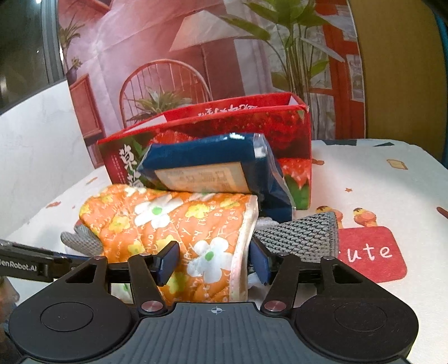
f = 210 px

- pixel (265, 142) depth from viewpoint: 0.18 meters
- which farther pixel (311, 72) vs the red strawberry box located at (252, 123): Pixel (311, 72)
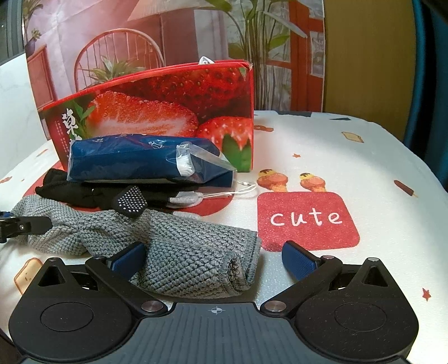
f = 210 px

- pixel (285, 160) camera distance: 0.27 meters
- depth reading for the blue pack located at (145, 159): 0.15 meters
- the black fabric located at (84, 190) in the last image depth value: 0.19 meters
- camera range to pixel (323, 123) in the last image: 0.40 meters
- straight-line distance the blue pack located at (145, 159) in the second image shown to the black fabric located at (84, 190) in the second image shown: 0.09 meters
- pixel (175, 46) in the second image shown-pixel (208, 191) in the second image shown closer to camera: Pixel (208, 191) in the second image shown
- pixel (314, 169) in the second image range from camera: 0.25 meters
